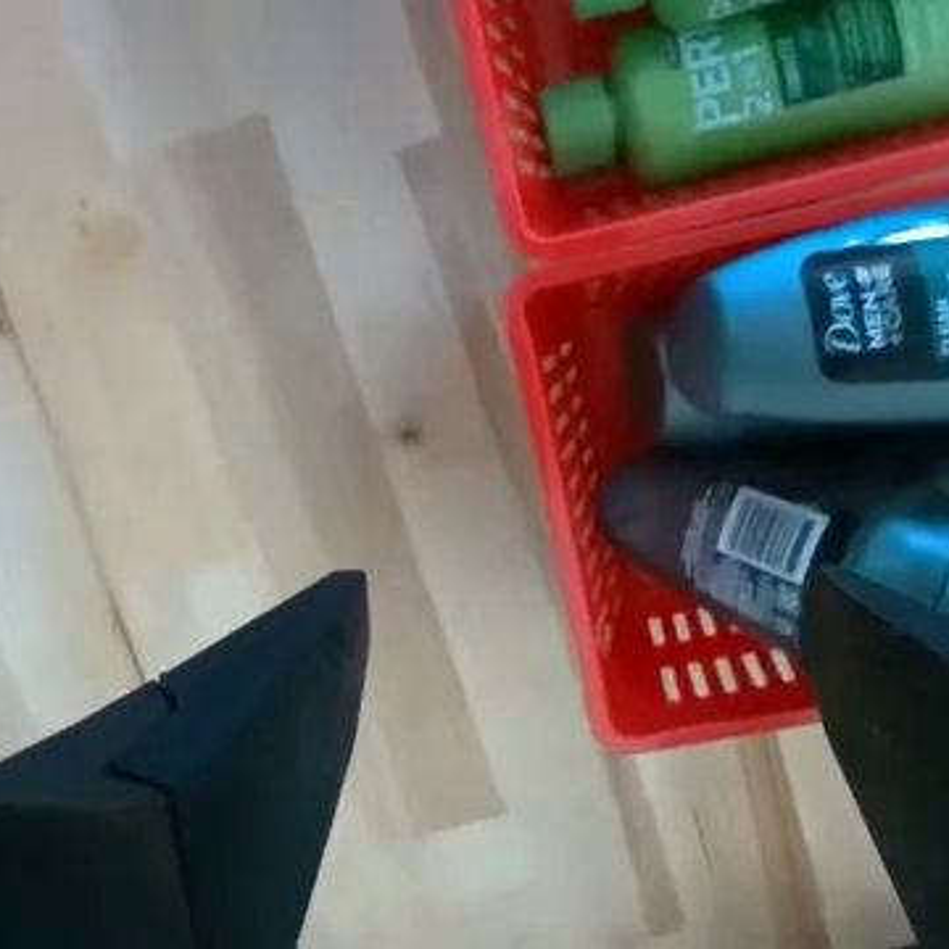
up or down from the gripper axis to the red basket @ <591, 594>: down
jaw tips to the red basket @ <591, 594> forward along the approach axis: 0.083 meters
